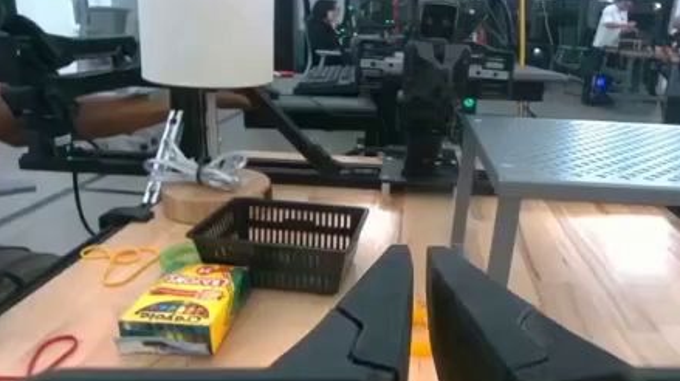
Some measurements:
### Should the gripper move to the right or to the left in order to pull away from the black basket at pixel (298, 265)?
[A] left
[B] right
[B]

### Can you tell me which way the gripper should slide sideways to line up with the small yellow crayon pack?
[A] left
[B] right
[A]

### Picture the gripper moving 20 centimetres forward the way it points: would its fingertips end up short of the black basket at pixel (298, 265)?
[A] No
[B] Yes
[B]

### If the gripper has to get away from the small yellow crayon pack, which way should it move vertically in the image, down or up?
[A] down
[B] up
[B]

